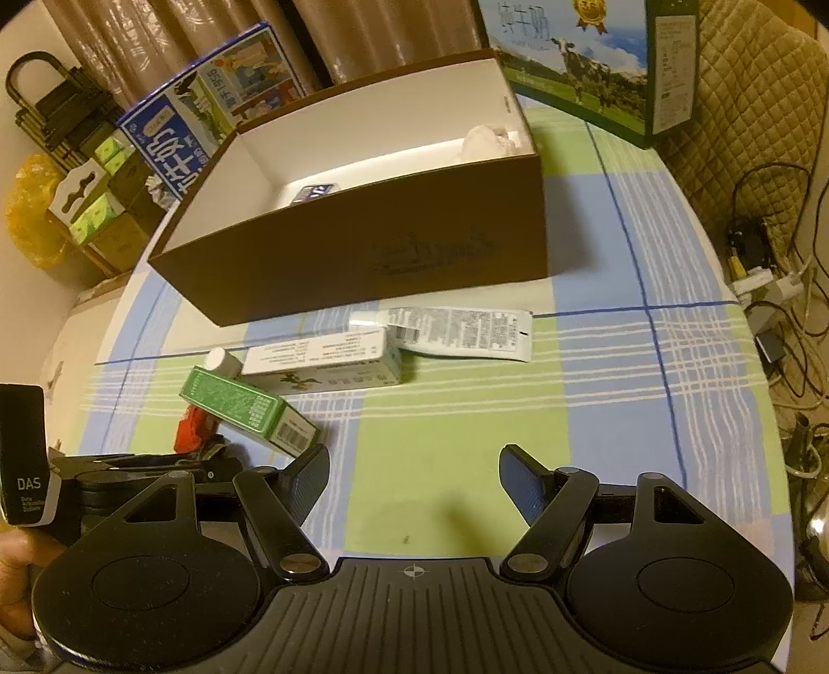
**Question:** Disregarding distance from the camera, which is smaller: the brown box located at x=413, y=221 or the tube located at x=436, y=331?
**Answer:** The tube.

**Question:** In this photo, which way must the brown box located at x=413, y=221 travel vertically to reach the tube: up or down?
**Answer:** Down.

